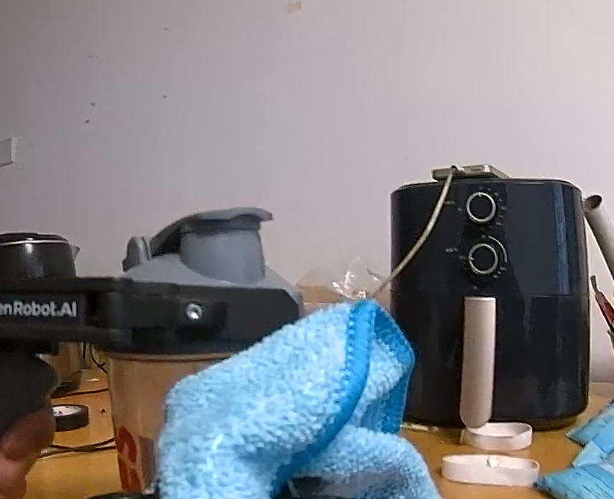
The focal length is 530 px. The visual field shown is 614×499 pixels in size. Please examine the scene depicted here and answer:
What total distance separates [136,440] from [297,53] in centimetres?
111.3

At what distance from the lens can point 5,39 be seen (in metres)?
1.603

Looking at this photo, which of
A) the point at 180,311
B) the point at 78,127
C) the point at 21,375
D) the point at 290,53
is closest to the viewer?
the point at 180,311

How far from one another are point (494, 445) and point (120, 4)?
1.468 metres

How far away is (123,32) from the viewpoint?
1.380 m

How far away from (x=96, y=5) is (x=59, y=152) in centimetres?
47.8

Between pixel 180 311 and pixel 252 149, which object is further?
pixel 252 149

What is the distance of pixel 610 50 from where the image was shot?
910mm

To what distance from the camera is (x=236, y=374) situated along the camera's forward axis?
4.00 inches

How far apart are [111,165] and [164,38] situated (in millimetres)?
376

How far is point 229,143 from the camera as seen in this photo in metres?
1.240

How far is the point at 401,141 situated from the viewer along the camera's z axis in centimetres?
108.2

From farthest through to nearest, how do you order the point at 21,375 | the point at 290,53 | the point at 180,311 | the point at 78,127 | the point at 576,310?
the point at 78,127, the point at 290,53, the point at 576,310, the point at 21,375, the point at 180,311

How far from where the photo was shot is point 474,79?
102.5cm

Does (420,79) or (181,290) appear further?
(420,79)

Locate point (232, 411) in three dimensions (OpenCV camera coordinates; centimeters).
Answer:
(-1.3, 2.9, 9.3)

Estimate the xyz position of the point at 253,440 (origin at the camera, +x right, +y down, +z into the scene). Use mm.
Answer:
(-9, 33, 90)

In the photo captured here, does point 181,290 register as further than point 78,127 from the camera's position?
No

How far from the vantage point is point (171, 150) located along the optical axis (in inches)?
51.22

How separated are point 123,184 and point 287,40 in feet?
1.858

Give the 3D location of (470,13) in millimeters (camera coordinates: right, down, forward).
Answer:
(357, -506, 1025)

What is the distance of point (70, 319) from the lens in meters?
0.142

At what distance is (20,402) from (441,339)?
1.597 ft
